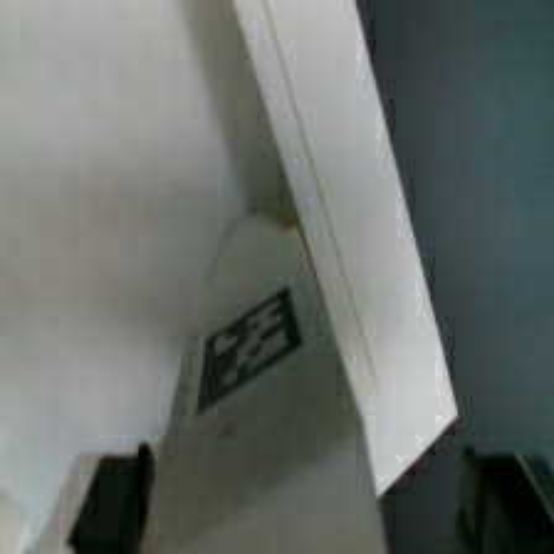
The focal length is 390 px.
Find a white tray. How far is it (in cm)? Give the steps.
Pixel: (347, 223)
Edge pixels: (310, 247), (410, 218)
Size in the image = √((410 − 310)² + (247 − 218)²) = 104 px
Physical size ≈ 2.8 cm
Distance = focal length × physical size ÷ size in the image = 390 × 2.8 ÷ 104 = 10.5 cm
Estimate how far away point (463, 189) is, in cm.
14.1
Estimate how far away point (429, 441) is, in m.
0.12
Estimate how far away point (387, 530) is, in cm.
15.9
